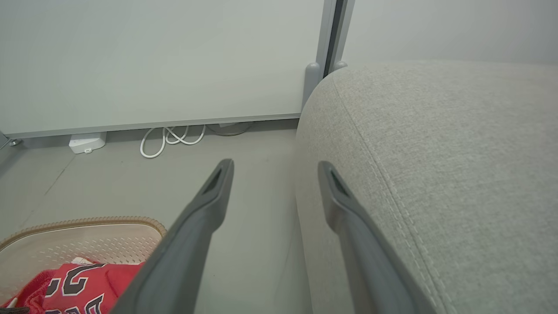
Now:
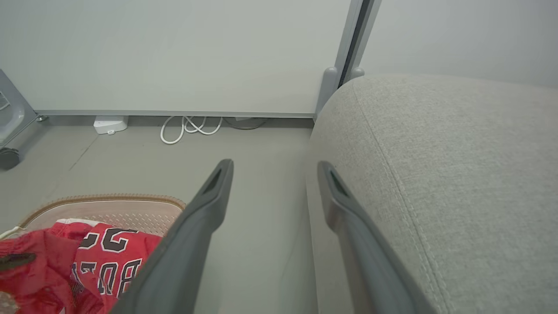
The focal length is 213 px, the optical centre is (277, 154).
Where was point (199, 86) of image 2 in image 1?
[176, 94]
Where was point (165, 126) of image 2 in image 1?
[145, 139]
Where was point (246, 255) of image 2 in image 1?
[237, 271]
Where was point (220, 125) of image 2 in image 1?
[204, 134]
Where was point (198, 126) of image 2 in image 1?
[180, 137]
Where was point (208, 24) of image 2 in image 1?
[177, 27]
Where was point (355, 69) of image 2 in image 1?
[338, 63]
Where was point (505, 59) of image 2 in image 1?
[491, 40]
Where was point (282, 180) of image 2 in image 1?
[272, 186]
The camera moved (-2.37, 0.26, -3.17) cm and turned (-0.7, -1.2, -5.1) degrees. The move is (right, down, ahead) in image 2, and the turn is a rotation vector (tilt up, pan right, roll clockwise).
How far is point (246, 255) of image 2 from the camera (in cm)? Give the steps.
Match in image 1: (237, 271)
Lens distortion: small
Without the rotation = (237, 271) rotated by (0.7, 1.2, 5.1) degrees = (232, 263)
Parallax in x = 232 - 246 = -14 px
Pixels from centre = 232 - 277 = -45 px
Depth = (focal length × move right - pixels from centre × move ahead) / parallax = (213 × (-2.37) - (-45) × (-3.17)) / (-14) = (-504.81 - 142.65) / (-14) = -647.46 / (-14) = 46.2 cm
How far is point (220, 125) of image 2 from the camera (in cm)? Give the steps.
Match in image 1: (204, 134)
Lens distortion: small
Without the rotation = (204, 134) rotated by (0.7, 1.2, 5.1) degrees = (211, 125)
Parallax in x = 211 - 220 = -9 px, too small to triangulate
Estimated depth ≈ 74.8 cm
